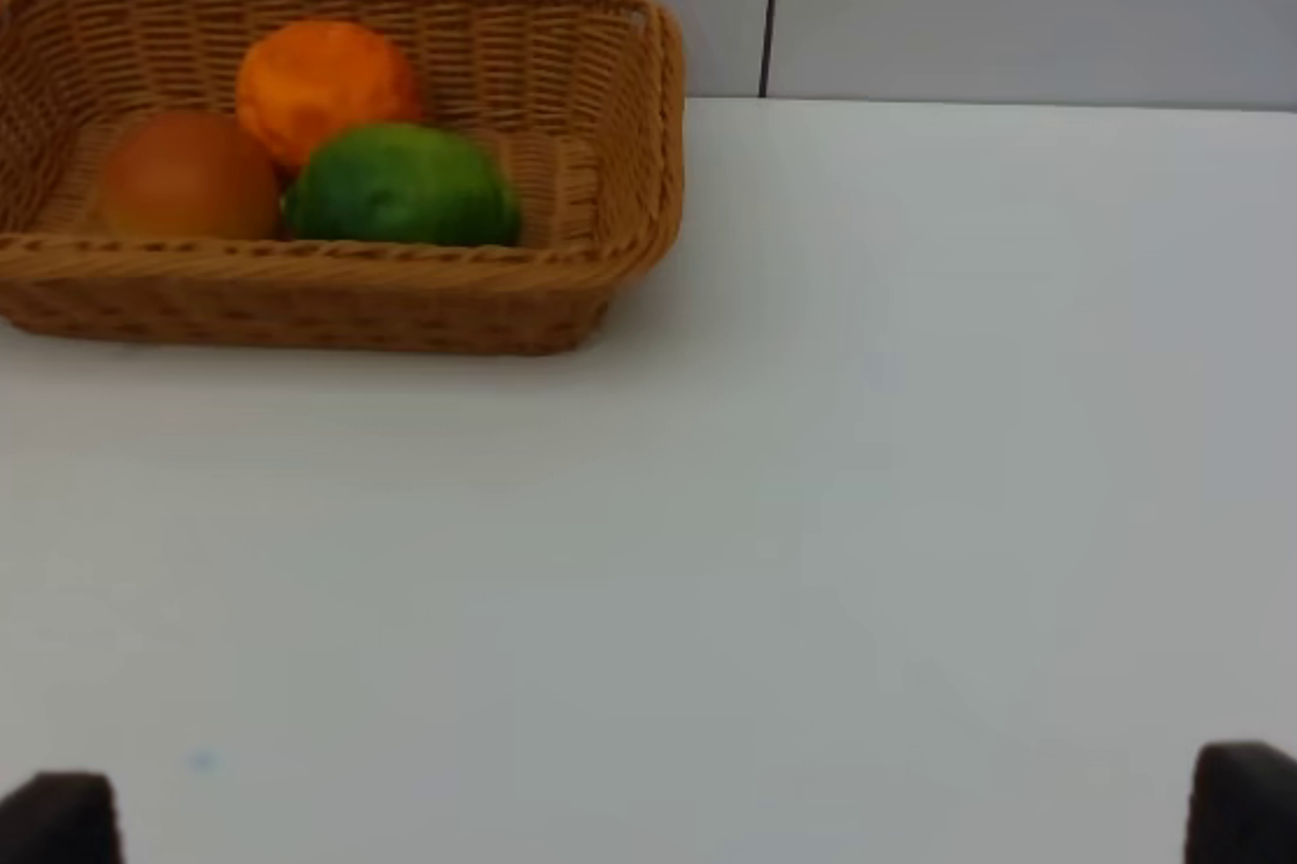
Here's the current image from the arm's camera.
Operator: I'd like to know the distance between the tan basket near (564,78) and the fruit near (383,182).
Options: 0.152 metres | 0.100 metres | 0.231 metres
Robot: 0.152 metres
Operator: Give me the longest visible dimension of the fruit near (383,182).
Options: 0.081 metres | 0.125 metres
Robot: 0.081 metres
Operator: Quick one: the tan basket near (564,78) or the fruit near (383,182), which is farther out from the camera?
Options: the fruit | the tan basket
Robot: the tan basket
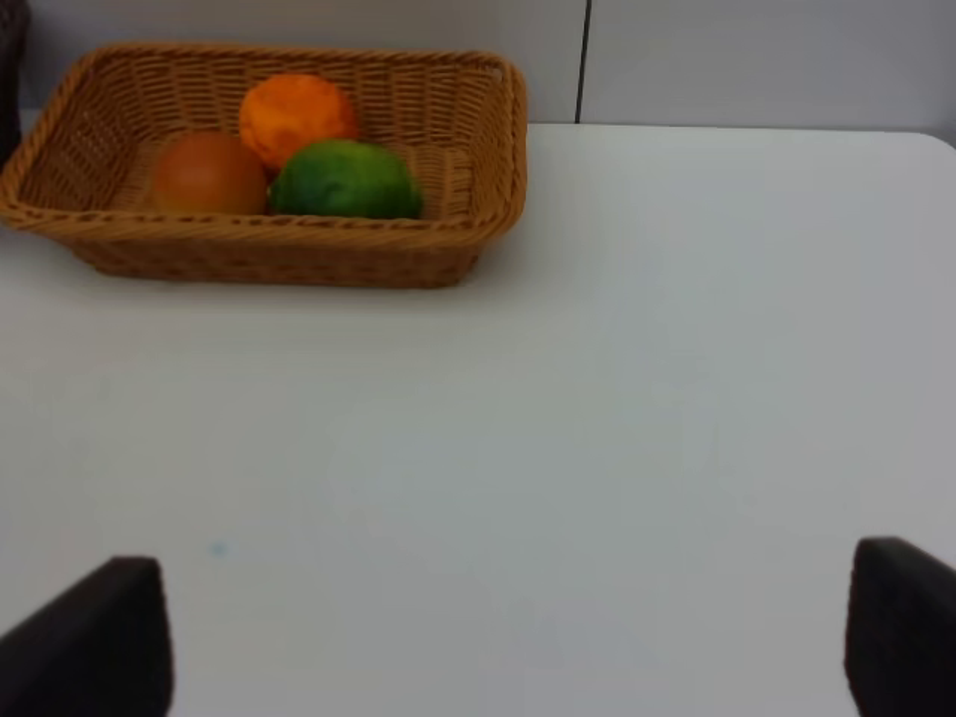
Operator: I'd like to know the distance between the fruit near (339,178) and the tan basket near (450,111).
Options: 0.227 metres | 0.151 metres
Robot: 0.151 metres
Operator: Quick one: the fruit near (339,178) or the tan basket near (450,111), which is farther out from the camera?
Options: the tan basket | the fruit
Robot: the tan basket
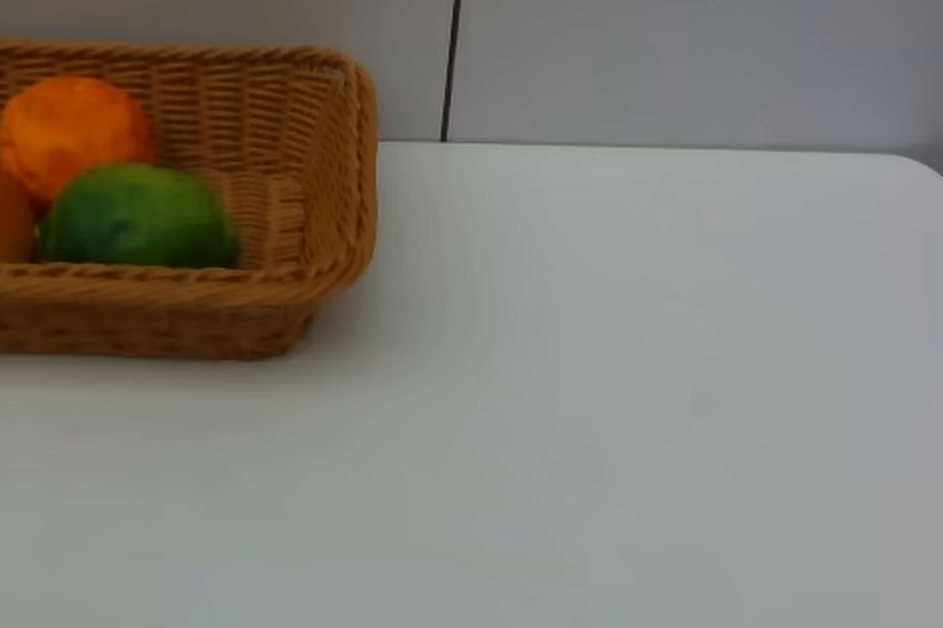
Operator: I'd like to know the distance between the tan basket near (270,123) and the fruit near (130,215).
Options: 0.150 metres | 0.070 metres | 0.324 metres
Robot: 0.150 metres
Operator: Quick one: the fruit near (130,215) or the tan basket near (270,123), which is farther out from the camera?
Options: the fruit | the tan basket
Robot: the tan basket
